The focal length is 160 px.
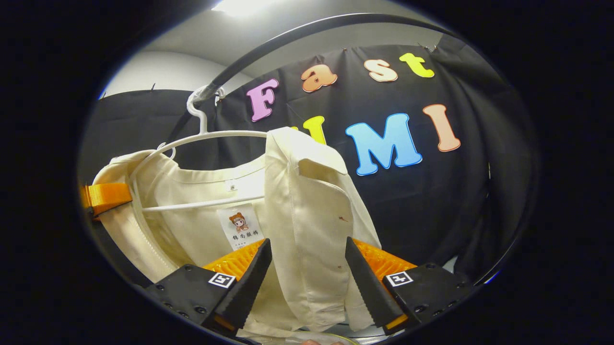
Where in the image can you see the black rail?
[295,32]

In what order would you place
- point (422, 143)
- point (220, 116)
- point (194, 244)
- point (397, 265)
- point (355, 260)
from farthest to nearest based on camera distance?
1. point (220, 116)
2. point (422, 143)
3. point (194, 244)
4. point (355, 260)
5. point (397, 265)

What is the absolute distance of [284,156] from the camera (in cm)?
15.2

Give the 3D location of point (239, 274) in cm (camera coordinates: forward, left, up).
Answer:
(7.6, 4.7, -7.6)

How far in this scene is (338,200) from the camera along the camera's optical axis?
144 mm

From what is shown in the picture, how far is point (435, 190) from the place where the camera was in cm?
57.3

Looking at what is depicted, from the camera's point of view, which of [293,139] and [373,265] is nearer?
[373,265]

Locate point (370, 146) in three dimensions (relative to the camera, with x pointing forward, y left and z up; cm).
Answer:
(66.2, -29.1, 15.6)

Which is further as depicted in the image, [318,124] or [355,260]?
[318,124]

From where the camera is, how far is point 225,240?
164 millimetres

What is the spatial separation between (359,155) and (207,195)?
64.9 centimetres

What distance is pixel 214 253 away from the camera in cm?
15.8

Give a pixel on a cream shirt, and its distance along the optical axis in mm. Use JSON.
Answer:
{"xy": [307, 201], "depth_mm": 151}

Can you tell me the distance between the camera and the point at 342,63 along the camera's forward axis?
0.643 m

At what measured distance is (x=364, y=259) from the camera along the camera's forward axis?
0.096m

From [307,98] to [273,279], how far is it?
865 millimetres

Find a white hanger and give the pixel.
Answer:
(203, 125)

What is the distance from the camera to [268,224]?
0.169 m

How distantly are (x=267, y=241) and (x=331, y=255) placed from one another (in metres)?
0.076

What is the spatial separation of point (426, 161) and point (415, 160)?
0.209 ft
